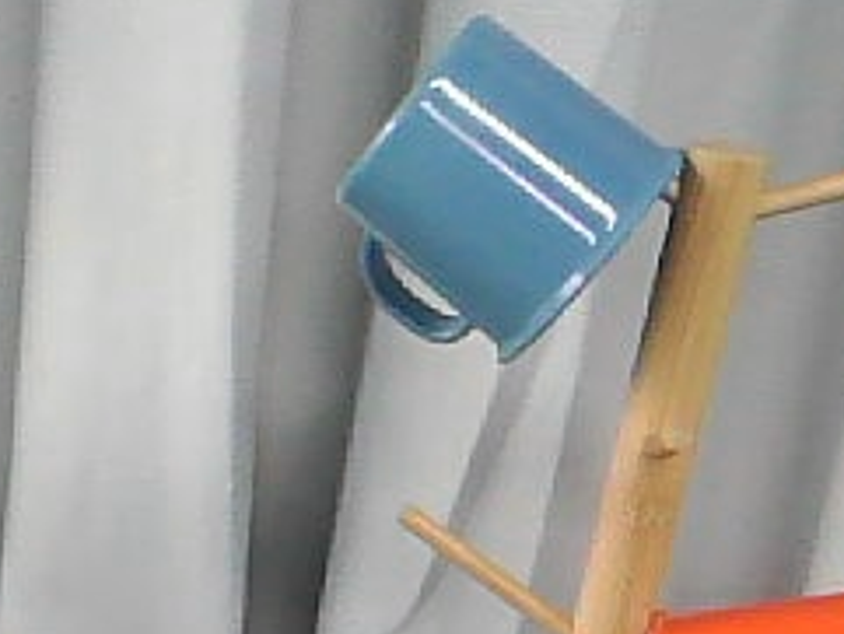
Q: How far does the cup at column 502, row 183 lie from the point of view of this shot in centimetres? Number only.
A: 44.2
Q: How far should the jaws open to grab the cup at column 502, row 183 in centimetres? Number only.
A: 6.5
